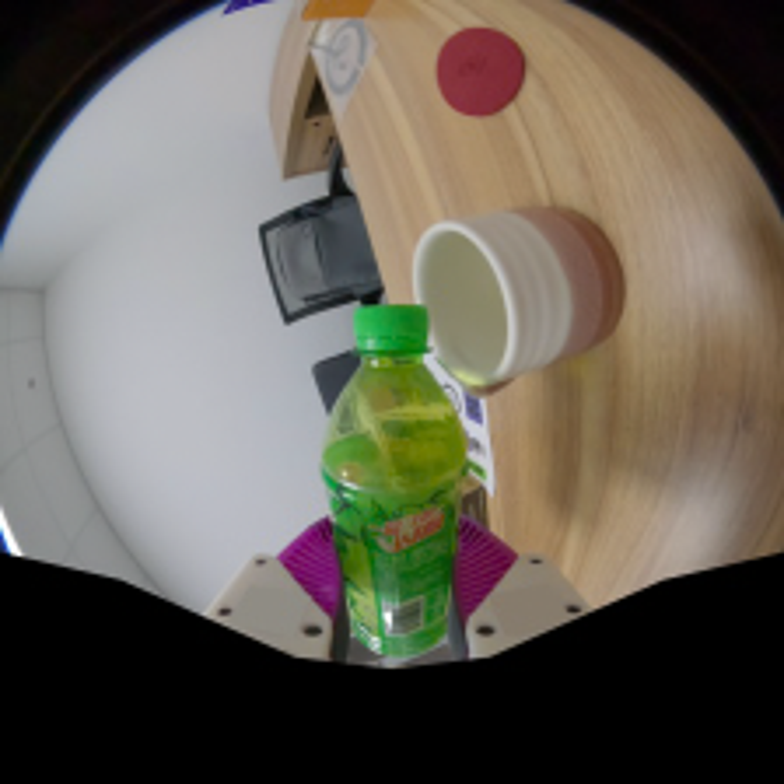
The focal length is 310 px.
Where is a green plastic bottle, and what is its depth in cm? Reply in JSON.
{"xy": [393, 460], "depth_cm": 9.1}
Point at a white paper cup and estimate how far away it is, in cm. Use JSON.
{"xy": [509, 295], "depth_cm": 9.3}
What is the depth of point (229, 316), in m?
1.318
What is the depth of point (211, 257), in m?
1.216
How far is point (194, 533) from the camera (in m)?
1.435
